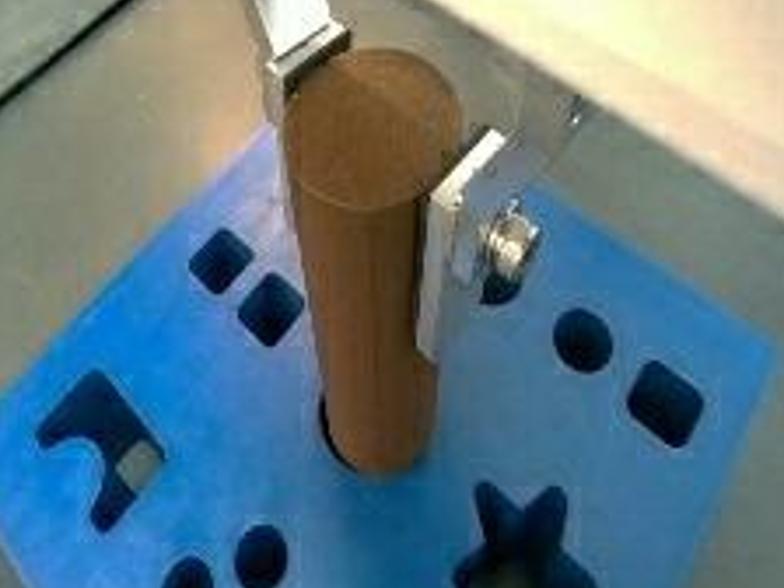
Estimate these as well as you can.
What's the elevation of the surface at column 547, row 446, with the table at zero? Around 0.050 meters
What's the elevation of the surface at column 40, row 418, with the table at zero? Around 0.051 meters
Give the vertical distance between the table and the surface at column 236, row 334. Around 0.051 meters
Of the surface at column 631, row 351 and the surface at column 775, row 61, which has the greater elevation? The surface at column 775, row 61
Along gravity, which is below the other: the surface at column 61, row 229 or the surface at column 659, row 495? The surface at column 61, row 229
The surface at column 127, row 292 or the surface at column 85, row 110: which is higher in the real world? The surface at column 127, row 292
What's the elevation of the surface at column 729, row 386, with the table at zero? Around 0.050 meters
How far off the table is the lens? Around 0.231 meters
